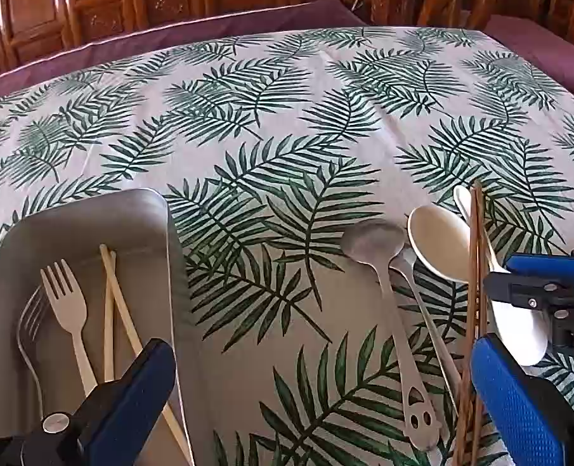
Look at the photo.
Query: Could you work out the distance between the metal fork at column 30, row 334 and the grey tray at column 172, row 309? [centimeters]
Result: Best guess: 12.4 centimeters.
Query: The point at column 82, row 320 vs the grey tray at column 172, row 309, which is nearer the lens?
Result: the grey tray at column 172, row 309
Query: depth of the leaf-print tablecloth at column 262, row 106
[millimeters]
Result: Its depth is about 404 millimeters.
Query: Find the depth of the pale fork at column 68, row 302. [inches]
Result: Around 8.9 inches.
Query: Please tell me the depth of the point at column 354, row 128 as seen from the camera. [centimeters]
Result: The point at column 354, row 128 sits about 36.6 centimeters away.
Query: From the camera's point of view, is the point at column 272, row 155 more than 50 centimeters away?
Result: no
